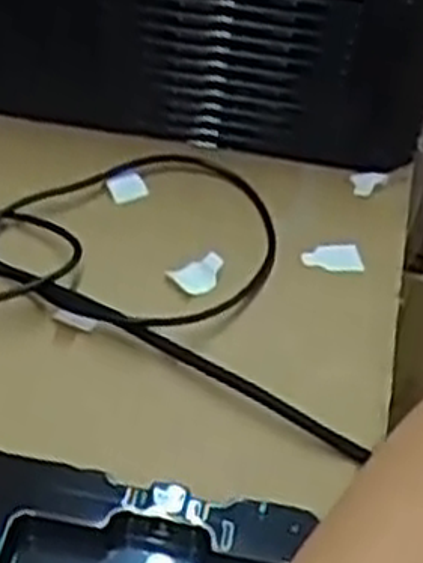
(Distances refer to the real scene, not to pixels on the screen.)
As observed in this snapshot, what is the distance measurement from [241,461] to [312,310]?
87 mm

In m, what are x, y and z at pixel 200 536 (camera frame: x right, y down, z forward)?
(-0.004, 0.086, 0.362)

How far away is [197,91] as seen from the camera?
543 millimetres

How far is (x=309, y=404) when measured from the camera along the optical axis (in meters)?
0.422

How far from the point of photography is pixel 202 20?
51.3 centimetres

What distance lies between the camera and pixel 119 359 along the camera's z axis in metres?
0.445

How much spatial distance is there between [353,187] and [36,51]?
6.82 inches

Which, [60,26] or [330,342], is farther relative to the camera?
[60,26]

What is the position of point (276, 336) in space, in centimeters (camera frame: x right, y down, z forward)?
(2.7, 2.3, 45.6)

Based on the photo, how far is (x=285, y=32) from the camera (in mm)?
509

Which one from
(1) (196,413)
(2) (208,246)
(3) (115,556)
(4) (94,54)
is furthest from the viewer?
(4) (94,54)

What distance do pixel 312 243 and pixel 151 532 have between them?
190mm

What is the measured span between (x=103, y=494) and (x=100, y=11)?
0.255m

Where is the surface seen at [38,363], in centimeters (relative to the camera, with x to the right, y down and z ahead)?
(-7.2, 3.4, 44.5)

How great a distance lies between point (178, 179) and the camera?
53.2cm

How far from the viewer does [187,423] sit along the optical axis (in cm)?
43.5

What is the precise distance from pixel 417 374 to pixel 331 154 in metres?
0.495

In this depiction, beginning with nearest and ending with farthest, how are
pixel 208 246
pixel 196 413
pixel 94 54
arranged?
pixel 196 413 → pixel 208 246 → pixel 94 54

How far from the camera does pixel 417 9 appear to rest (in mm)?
501

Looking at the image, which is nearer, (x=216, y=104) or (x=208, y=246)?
(x=208, y=246)

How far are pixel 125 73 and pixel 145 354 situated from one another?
16.8cm

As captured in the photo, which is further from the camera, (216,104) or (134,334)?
(216,104)

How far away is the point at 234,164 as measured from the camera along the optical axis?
1.797 ft
